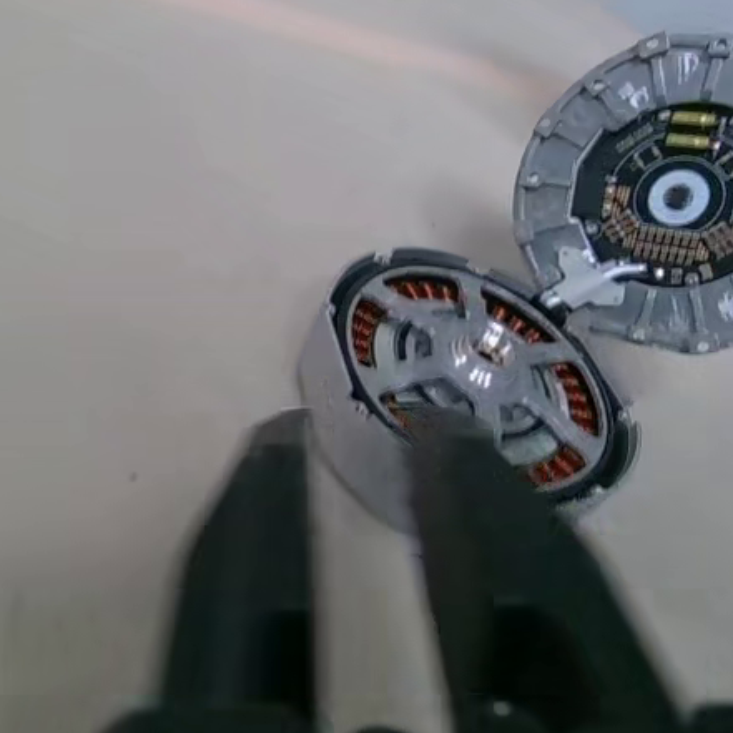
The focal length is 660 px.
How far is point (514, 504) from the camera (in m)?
0.078
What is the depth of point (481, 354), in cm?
15.1
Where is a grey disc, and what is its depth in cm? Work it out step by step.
Location: (670, 165)
Opposite edges: (663, 34), (663, 346)
Size in pixels = 346 - 34 = 312 px
Physical size ≈ 7.4 cm
Depth = focal length × physical size / size in pixels = 660 × 7.4 / 312 = 15.7 cm
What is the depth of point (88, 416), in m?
0.129
